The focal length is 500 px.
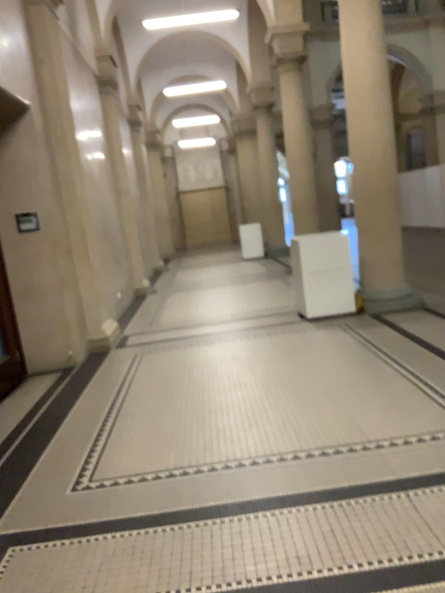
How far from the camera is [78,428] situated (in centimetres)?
368

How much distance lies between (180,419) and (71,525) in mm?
1249

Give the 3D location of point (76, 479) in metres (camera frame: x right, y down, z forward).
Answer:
(-0.86, 1.08, 2.93)

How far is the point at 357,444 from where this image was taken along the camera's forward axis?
9.44ft

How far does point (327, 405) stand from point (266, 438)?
0.59 meters

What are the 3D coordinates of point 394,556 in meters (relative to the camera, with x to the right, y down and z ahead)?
(0.67, 1.03, 1.99)

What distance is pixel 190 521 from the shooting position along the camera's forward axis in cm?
238

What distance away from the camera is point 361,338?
500cm

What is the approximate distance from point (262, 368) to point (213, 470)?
1738 mm

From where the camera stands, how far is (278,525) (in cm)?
226

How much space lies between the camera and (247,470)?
278cm

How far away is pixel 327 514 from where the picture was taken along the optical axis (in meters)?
2.30

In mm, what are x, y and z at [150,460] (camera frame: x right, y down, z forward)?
(-440, 1007, 3043)

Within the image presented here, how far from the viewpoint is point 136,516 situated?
2482 millimetres

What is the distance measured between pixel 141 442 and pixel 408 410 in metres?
1.75

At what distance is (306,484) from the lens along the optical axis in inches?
101
